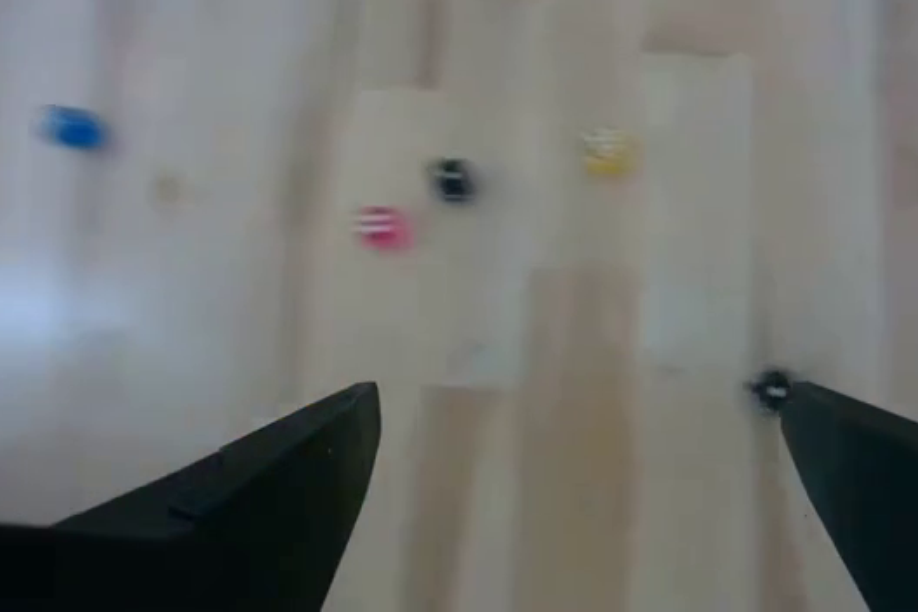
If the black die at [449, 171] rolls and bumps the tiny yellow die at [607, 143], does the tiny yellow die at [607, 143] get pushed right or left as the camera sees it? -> Right
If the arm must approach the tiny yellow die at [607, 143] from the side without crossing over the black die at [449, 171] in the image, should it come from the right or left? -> Right
